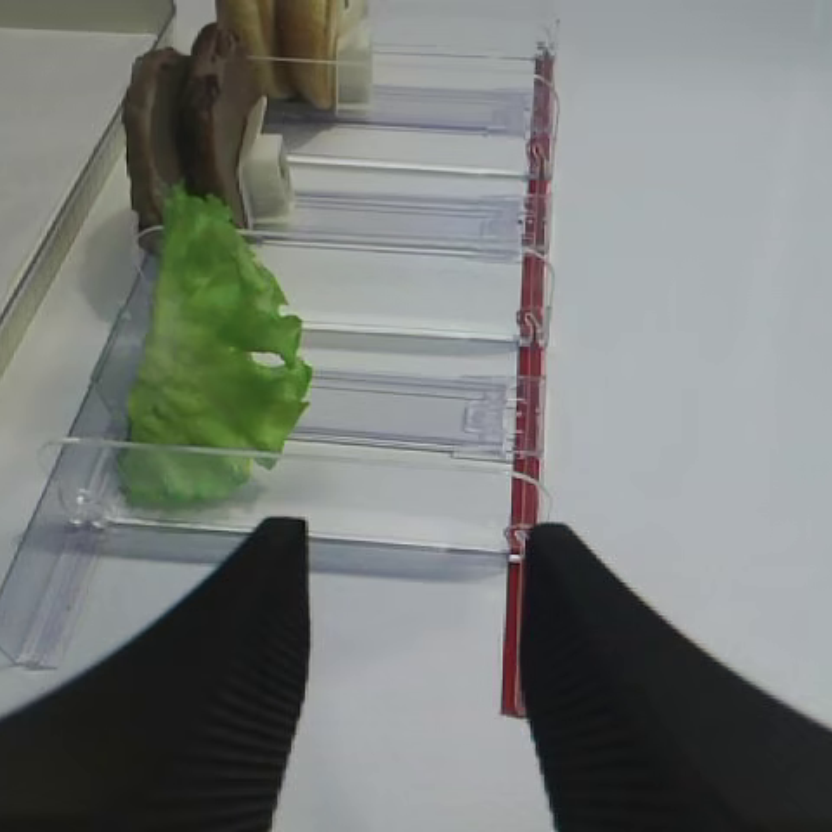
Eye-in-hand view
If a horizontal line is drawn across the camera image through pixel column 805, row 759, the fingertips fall above it.
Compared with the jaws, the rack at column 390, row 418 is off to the left.
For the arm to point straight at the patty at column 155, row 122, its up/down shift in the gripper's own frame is 1.7 in up.
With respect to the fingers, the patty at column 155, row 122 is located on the left.
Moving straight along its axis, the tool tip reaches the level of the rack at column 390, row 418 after 8.7 in.
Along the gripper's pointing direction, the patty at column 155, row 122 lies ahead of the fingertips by 9.8 in.
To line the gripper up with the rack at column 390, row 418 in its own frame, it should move 0.5 in left and 2.9 in down.
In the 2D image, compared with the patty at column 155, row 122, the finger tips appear lower.
